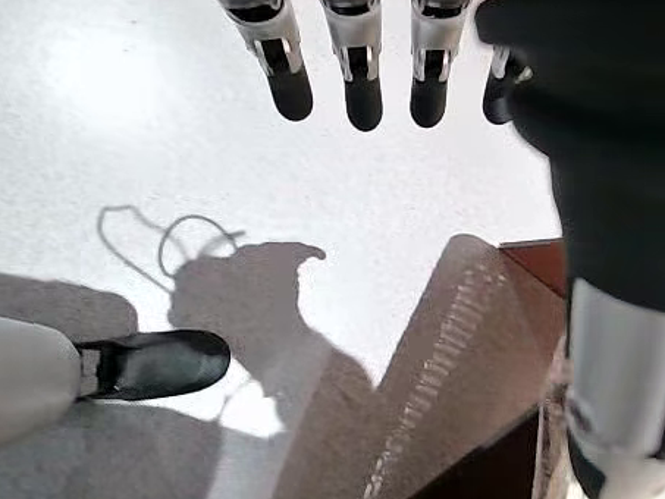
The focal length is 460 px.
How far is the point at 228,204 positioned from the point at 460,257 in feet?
1.00

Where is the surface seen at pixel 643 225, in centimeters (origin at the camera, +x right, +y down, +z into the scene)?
(4.0, -0.3, 5.6)

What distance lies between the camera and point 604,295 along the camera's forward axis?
0.07m

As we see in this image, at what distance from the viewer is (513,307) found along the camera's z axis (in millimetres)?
612

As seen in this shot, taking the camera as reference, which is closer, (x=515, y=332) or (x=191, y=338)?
(x=191, y=338)

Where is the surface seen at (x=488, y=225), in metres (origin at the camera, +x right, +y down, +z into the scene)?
(0.219, -0.034, 0.628)

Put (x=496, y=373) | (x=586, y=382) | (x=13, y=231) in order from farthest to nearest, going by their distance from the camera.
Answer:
(x=496, y=373) → (x=13, y=231) → (x=586, y=382)

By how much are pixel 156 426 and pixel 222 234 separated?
21.5cm

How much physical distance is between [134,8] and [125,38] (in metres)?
0.04

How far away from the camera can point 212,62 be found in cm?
57.3

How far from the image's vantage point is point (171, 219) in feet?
1.75

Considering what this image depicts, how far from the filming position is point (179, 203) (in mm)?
540

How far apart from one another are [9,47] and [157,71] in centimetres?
14.6

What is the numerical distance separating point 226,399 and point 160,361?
0.276 feet

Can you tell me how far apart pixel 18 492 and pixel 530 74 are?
574 mm

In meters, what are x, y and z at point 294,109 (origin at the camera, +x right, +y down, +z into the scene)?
(-0.013, -0.050, 0.165)

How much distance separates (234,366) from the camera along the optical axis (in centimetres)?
52.6

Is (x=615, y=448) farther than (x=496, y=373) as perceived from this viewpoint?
No

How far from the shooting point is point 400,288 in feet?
1.91

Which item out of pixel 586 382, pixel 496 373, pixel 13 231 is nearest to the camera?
pixel 586 382

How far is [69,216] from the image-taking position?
51.0 cm

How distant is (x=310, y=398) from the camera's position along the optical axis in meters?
0.54
